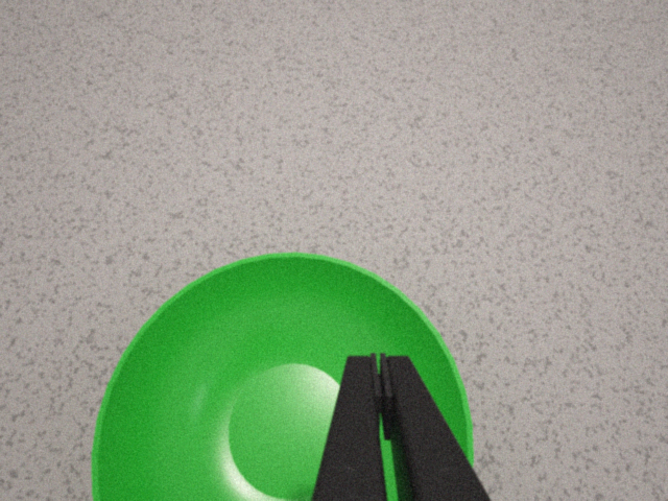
Query: Which one is less deep in the scene, the bowl at (x=257, y=381) or pixel (x=566, y=109)?
Result: The bowl at (x=257, y=381)
Query: Camera distance of pixel (x=425, y=186), in cm? No need to be exact.
Result: ~36 cm
Query: I'd like to know the distance between pixel (x=566, y=109) and the bowl at (x=257, y=381). Answer in cm. No need to be exact.
Result: ~37 cm
Query: Range to pixel (x=549, y=20), in cm? No need to be exact.
Result: ~45 cm
Query: How far does the camera sit from pixel (x=450, y=9), in cm? No need to be exact.
Result: ~45 cm
Query: Distance from camera: which is greater, pixel (x=334, y=73) or pixel (x=559, y=224)?
Result: Pixel (x=334, y=73)
Query: Work out how far pixel (x=559, y=224) is from pixel (x=549, y=20). Answer in cm. No need to be exact.
Result: ~25 cm
